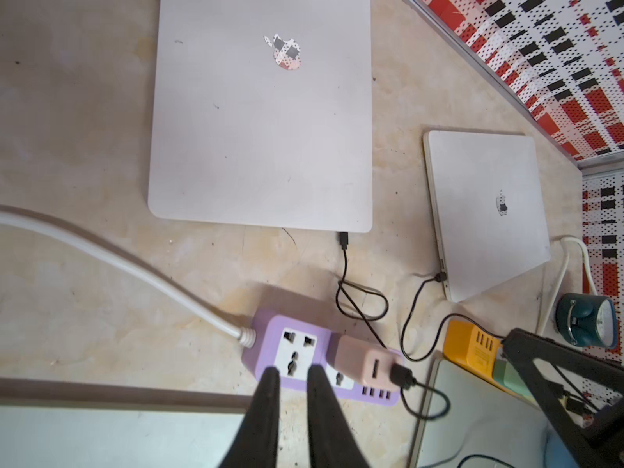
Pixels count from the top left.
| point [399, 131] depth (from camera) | 13.3 in |
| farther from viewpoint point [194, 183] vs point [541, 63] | point [541, 63] |
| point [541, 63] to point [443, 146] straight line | 12.3 in |
